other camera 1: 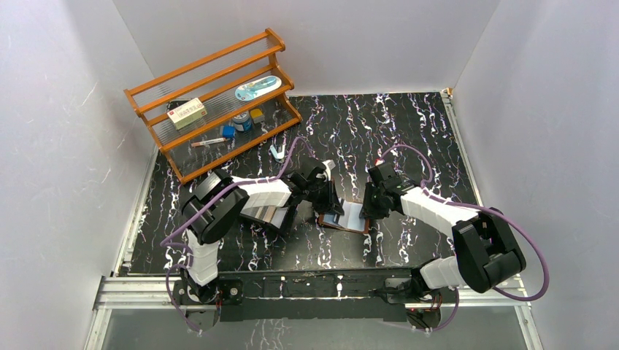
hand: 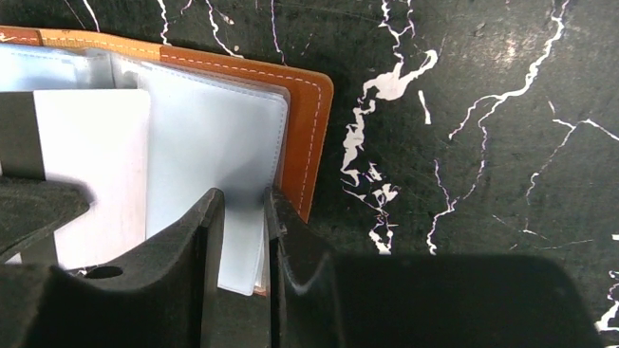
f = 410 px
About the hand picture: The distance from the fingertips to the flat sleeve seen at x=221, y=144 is 2.1 cm.
